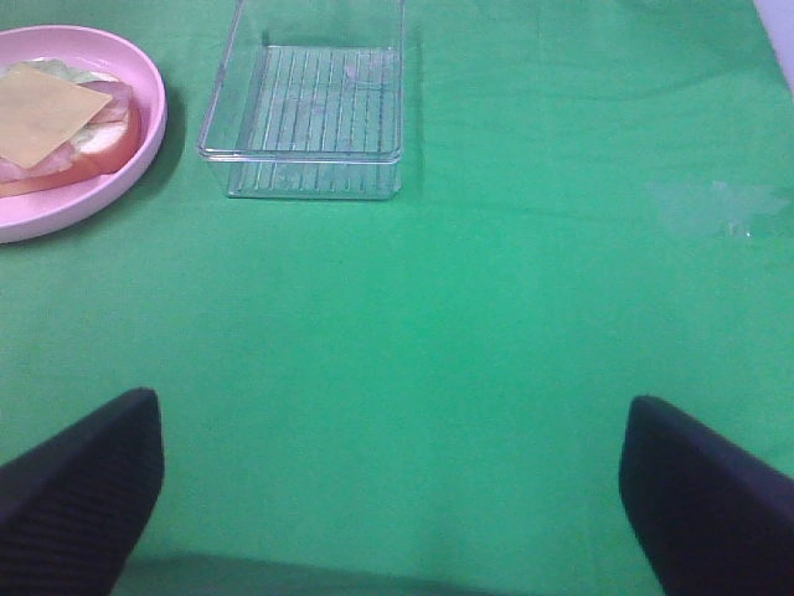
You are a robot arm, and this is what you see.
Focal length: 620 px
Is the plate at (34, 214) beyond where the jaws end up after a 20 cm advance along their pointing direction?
Yep.

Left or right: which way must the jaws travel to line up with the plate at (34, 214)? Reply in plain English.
Left, I think.

